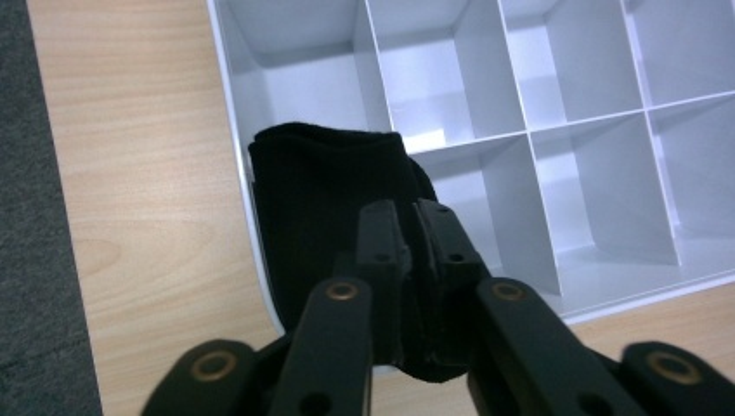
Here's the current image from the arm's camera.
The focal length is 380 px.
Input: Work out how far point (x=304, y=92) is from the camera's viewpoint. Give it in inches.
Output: 8.3 inches
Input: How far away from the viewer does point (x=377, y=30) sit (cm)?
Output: 20.7 centimetres
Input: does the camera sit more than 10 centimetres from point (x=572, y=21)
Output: yes
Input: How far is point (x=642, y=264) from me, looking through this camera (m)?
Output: 0.191 metres
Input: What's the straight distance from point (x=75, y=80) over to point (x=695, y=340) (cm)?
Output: 39.9 centimetres
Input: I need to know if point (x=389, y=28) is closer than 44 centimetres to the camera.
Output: yes
